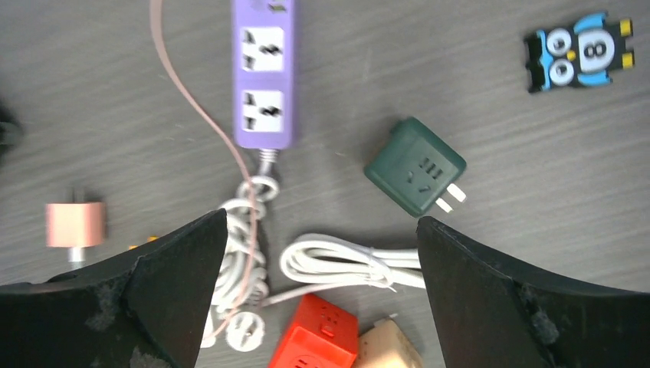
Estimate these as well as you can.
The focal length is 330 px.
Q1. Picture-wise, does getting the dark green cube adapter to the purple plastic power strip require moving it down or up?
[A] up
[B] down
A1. A

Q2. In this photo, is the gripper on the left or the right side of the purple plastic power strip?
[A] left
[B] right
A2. B

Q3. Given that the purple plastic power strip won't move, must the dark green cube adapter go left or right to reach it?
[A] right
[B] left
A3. B

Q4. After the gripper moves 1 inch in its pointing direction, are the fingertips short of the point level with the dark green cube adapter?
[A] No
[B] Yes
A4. B

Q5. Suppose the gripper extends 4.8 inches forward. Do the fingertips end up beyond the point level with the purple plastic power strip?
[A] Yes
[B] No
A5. B

